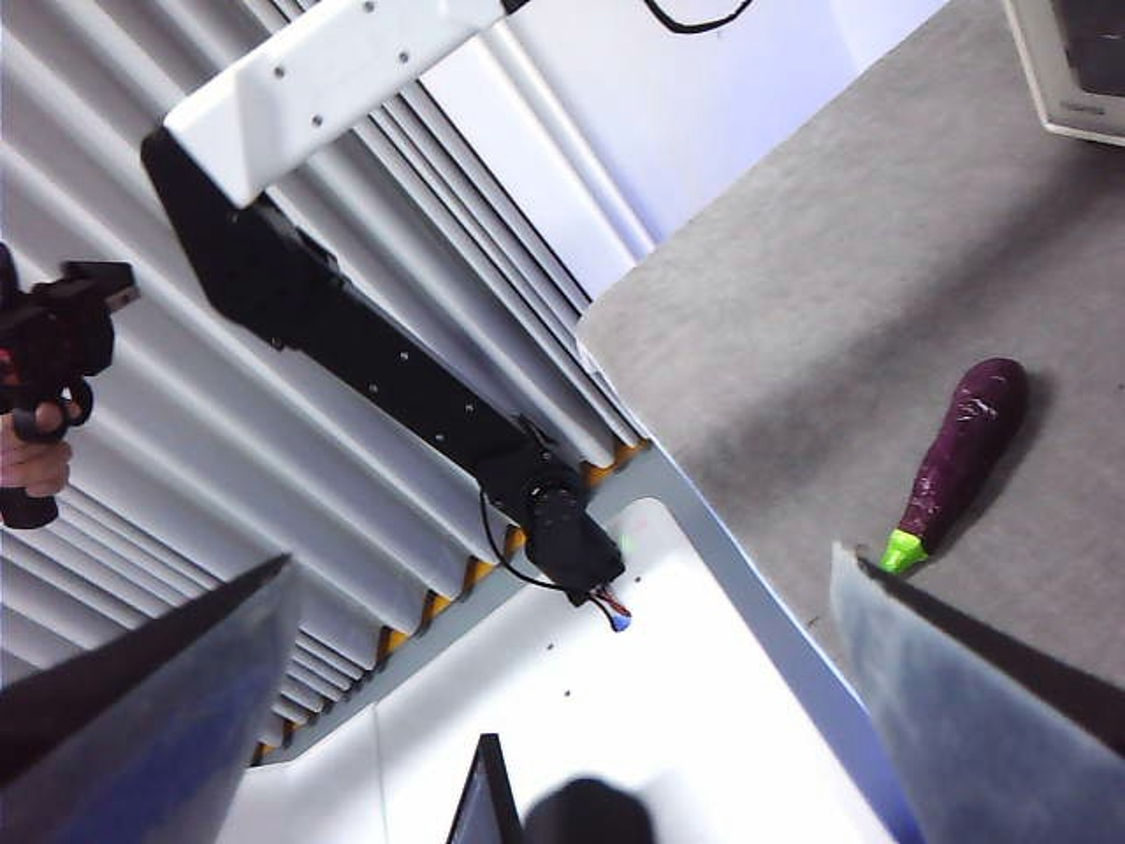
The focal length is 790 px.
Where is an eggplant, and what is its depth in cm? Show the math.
Location: (987, 412)
Edges: (917, 562), (1009, 359)
Size in pixels = sqrt((1009 - 917)^2 + (562 - 359)^2) = 223 px
Actual size: about 15.1 cm
Depth = focal length * actual size / size in pixels = 790 * 15.1 / 223 = 53.5 cm
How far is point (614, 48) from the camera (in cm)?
141.7
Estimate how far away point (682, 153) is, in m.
1.559
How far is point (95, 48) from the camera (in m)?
1.264
